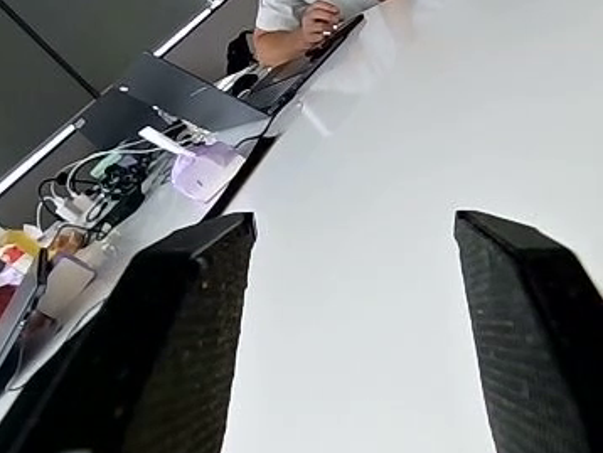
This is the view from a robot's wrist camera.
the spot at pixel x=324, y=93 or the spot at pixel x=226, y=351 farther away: spot at pixel x=324, y=93
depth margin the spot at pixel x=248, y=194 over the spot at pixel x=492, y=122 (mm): 282
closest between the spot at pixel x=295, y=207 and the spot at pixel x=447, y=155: spot at pixel x=447, y=155
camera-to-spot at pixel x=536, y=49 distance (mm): 423
